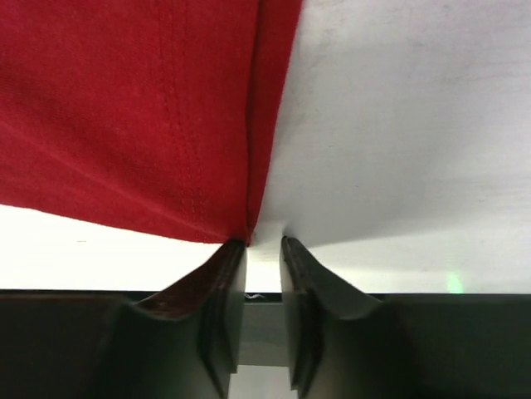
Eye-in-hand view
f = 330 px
Query: my fingertips and the red cloth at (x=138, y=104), less than 17 cm apart? Write 1 for yes and 0 for no.
Result: 1
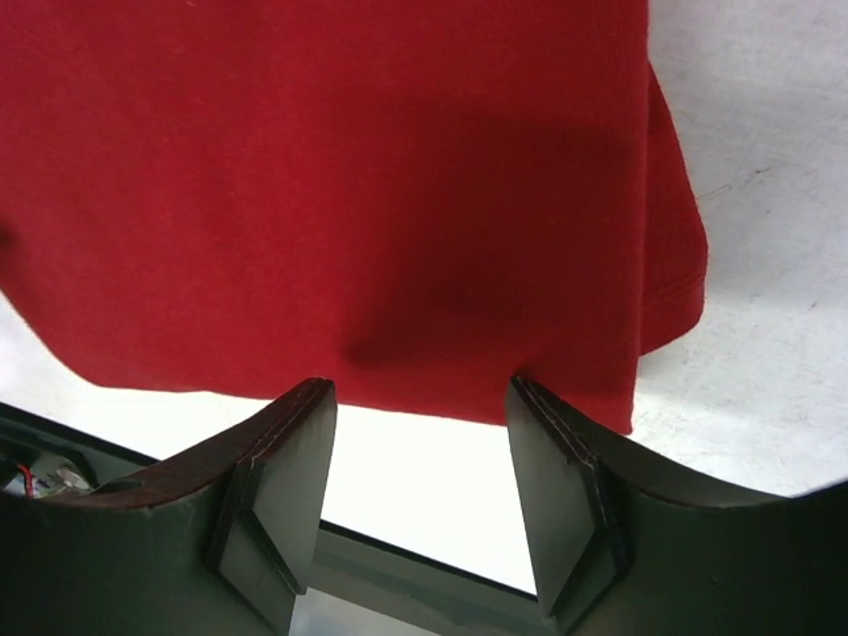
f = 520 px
Query: my fingertips and the red cloth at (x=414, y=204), less than 8 cm apart? Write 1 for yes and 0 for no.
Result: 1
